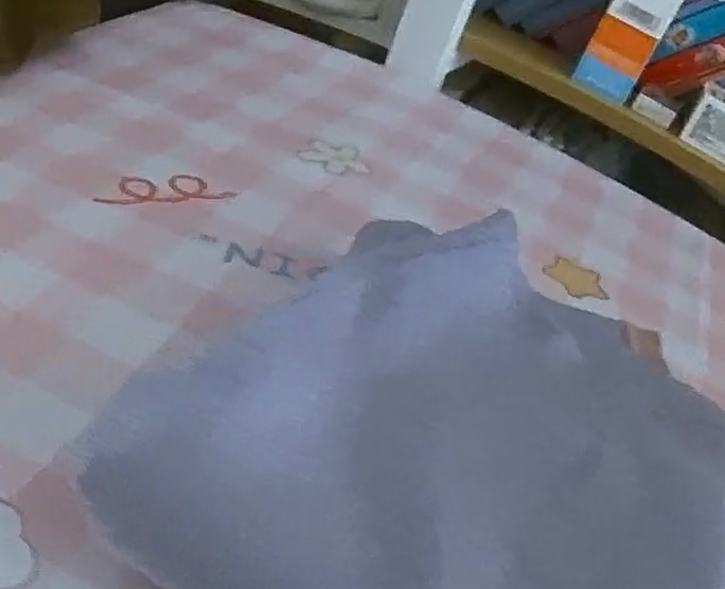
(1) Compute the depth of the spot at pixel [233, 271] in camera coordinates.
A. 31.7 centimetres
B. 16.5 centimetres
Solution: A
(2) Compute the depth of the spot at pixel [123, 345] in camera coordinates.
A. 39.0 centimetres
B. 26.8 centimetres
Solution: B
(3) Compute the depth of the spot at pixel [501, 305] in camera coordinates.
A. 29.9 centimetres
B. 19.3 centimetres
Solution: A
